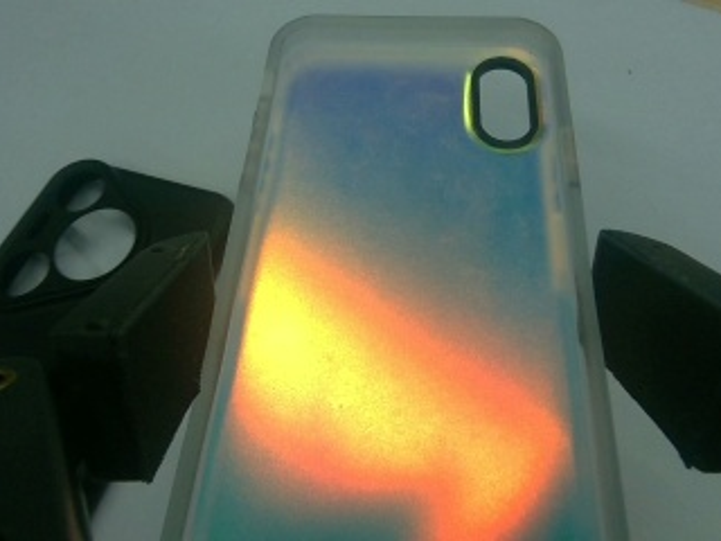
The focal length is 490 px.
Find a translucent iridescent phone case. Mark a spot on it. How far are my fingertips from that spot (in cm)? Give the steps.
Where the fingertips would meet: at (405, 298), depth ≈ 11.2 cm
Translucent iridescent phone case: at (402, 422), depth ≈ 7.8 cm
Ahead = object depth - fingertip depth = 7.8 - 11.2 = -3.4 cm
Right of the fingertips ≈ -0.3 cm
Down from the fingertips ≈ 1.8 cm
Distance = √(ahead² + right² + down²) = √((-3.4)² + (-0.3)² + 1.8²) = 3.9 cm
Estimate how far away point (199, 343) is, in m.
0.085
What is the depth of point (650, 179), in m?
0.173
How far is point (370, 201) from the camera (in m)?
0.093
